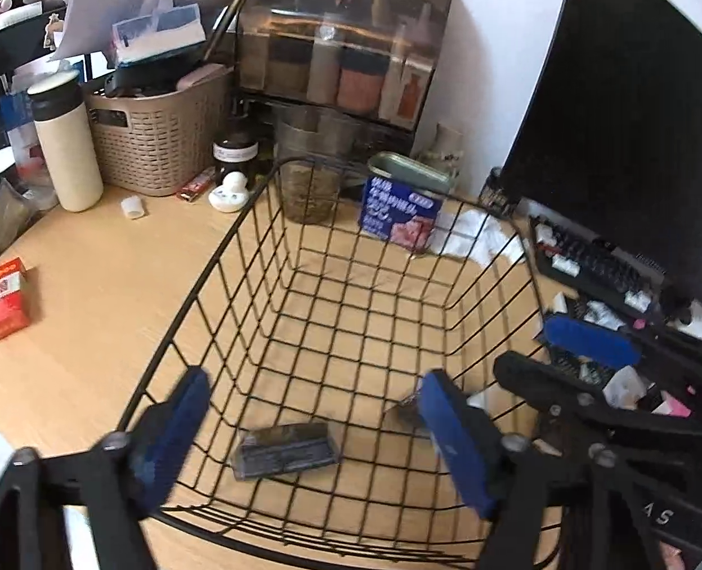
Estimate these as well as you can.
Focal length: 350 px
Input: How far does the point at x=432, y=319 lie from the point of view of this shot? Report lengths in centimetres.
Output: I'd say 34.2 cm.
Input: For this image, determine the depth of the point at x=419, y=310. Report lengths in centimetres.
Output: Roughly 34.7 cm from the viewpoint.
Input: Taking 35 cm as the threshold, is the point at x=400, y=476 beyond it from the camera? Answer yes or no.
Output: no
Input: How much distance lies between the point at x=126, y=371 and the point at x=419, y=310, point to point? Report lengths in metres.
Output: Around 0.279 m.
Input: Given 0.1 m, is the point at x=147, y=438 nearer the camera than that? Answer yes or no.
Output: yes
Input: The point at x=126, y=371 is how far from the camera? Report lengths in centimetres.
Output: Its depth is about 23.4 cm.
